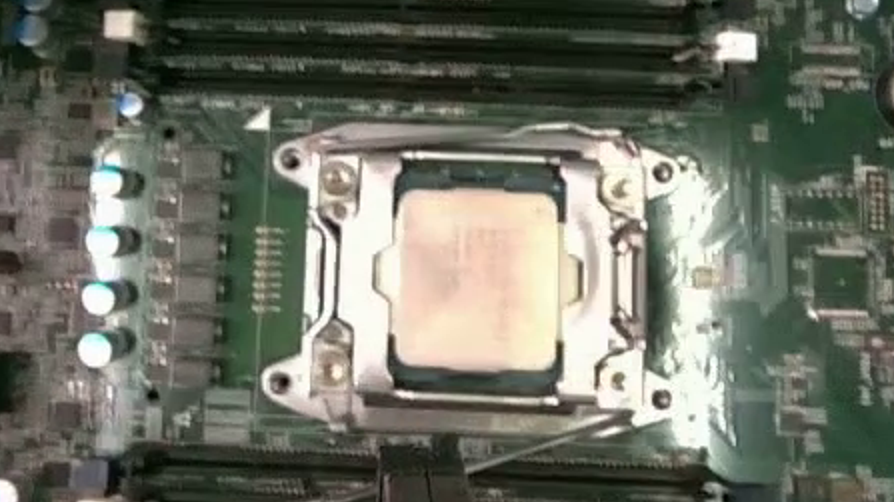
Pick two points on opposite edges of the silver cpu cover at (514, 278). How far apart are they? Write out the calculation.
Physical size: about 8.2 cm
Edge pixels: (307, 273), (645, 282)
Size in the image = sqrt((645 - 307)^2 + (282 - 273)^2) = 338 px
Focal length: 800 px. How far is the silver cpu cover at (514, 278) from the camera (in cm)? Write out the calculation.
Distance = focal length * physical size / size in the image = 800 * 8.2 / 338 = 19.4 cm
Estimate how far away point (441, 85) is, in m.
0.20
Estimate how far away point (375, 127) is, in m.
0.20
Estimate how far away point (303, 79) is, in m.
0.20
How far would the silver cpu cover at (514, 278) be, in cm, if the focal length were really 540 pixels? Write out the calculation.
Distance = focal length * physical size / size in the image = 540 * 8.2 / 338 = 13.1 cm
